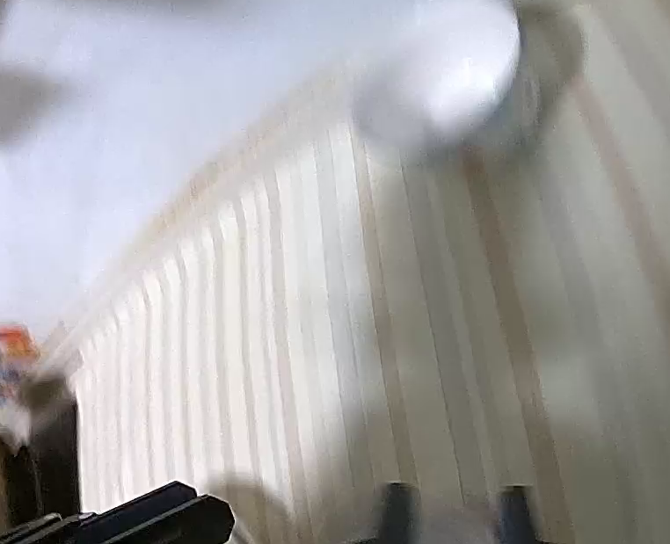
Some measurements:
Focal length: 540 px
Prompt: Work out whether point (x=504, y=436) or point (x=245, y=471) is the more distant one.
A: point (x=504, y=436)
B: point (x=245, y=471)
Response: B

Prompt: how far away is point (x=146, y=131) from the camera in this shot
A: 40 centimetres
B: 25 centimetres
Response: A

Prompt: Depth of point (x=411, y=178) from the viewer?
A: 136 centimetres
B: 17 centimetres
C: 34 centimetres
D: 68 centimetres
Response: C

